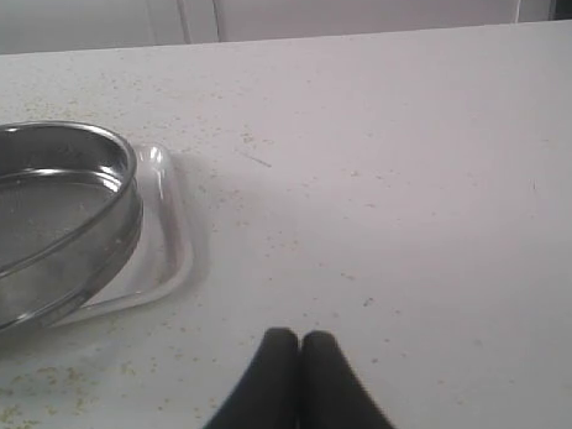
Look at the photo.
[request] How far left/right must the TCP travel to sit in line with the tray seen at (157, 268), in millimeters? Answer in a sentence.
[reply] The TCP must translate sideways to align with the tray seen at (157, 268), by 88 mm to the left.
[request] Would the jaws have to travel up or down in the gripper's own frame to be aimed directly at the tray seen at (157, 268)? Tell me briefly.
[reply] Shift down.
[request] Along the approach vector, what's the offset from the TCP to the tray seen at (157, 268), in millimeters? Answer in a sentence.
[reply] The forward offset of the tray seen at (157, 268) from the gripper's fingertips along the gripper's pointing direction is 254 mm.
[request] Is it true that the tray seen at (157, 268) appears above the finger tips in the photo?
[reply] Yes.
